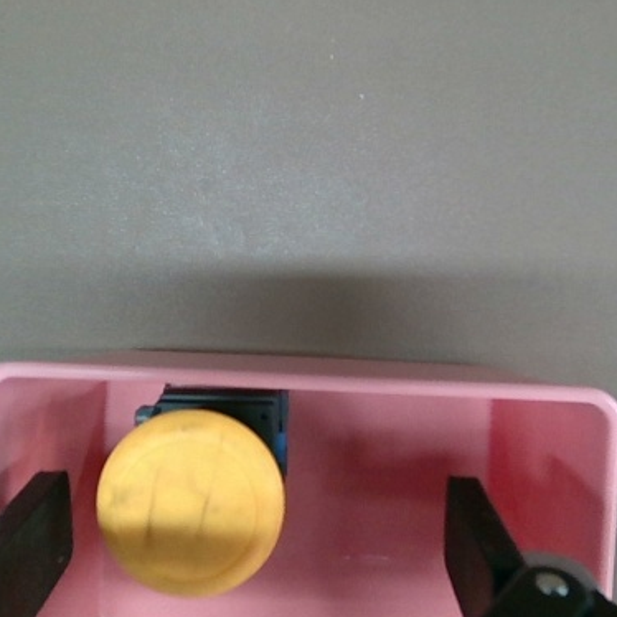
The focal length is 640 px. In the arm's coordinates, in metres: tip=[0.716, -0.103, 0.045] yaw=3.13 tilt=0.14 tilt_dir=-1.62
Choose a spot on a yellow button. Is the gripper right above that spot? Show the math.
Yellow button: at (190, 492)
Where the gripper would land: (264, 492)
Gap right in the image ≈ -0.012 m
Gap up in the image ≈ 0.012 m
Image right, in the arm's axes = (cos(yaw), sin(yaw)) = (cos(3.13), sin(3.13)) = (-1.000, 0.012)
Image up, in the arm's axes = (-sin(yaw), cos(yaw)) = (-0.012, -1.000)
Move = gap right × image right + gap up × image up = -0.012 × (-1.000, 0.012) + 0.012 × (-0.012, -1.000) = (0.012, -0.012) m
New position = tip + move = (0.716, -0.103) + (0.012, -0.012) = (0.728, -0.115) m
Length of the move = √(0.012² + (-0.012)²) = 0.017 m
Lined up (within 0.02 m)? 0.017 < 0.02, so yes
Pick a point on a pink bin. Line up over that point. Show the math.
Pink bin: at (355, 579)
Where the gripper would land: (264, 492)
Gap right in the image ≈ 0.028 m
Gap up in the image ≈ -0.046 m
Image right, in the arm's axes = (cos(yaw), sin(yaw)) = (cos(3.13), sin(3.13)) = (-1.000, 0.012)
Image up, in the arm's axes = (-sin(yaw), cos(yaw)) = (-0.012, -1.000)
Move = gap right × image right + gap up × image up = 0.028 × (-1.000, 0.012) + (-0.046) × (-0.012, -1.000) = (-0.027, 0.046) m
New position = tip + move = (0.716, -0.103) + (-0.027, 0.046) = (0.689, -0.057) m
Length of the move = √((-0.027)² + 0.046²) = 0.053 m
Lined up to begin with (within 0.02 m)? 0.053 ≥ 0.02, so no
